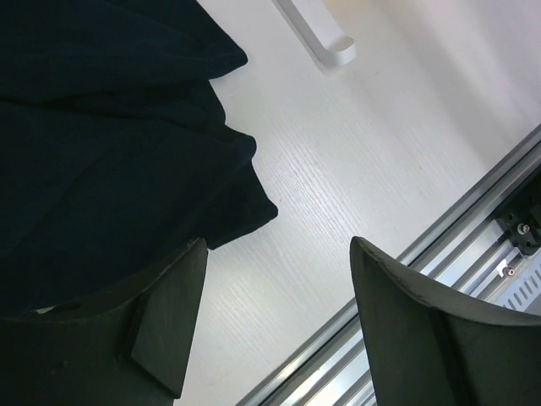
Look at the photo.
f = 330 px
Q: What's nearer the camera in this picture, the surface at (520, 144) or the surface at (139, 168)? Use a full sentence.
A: Out of the surface at (520, 144) and the surface at (139, 168), closest to the camera is the surface at (139, 168).
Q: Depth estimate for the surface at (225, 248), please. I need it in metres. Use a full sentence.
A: The surface at (225, 248) sits 0.309 m from the camera.
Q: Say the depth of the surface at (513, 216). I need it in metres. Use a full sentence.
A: The camera is separated from the surface at (513, 216) by 0.385 m.
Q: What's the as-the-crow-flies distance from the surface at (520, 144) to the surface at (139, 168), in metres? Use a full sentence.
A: Measured in 3D, the distance from the surface at (520, 144) to the surface at (139, 168) is 0.440 m.
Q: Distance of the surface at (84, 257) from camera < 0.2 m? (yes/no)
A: No.
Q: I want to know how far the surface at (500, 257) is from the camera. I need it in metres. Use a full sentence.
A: The surface at (500, 257) has a depth from the camera of 0.388 m.
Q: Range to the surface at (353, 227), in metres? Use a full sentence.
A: The surface at (353, 227) sits 0.344 m from the camera.
